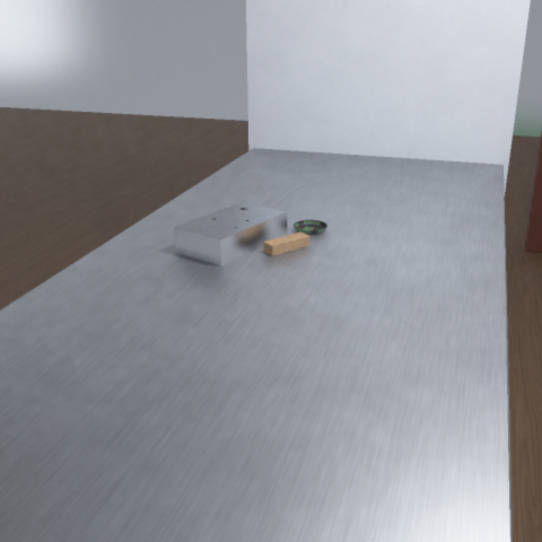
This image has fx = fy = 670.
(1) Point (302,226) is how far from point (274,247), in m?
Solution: 0.129
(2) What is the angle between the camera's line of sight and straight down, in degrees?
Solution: 67
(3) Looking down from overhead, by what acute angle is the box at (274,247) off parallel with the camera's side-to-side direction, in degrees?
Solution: 37
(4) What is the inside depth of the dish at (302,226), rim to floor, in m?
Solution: 0.007
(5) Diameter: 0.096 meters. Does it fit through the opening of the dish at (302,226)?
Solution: no
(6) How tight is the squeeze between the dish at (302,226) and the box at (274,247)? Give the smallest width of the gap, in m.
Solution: 0.029
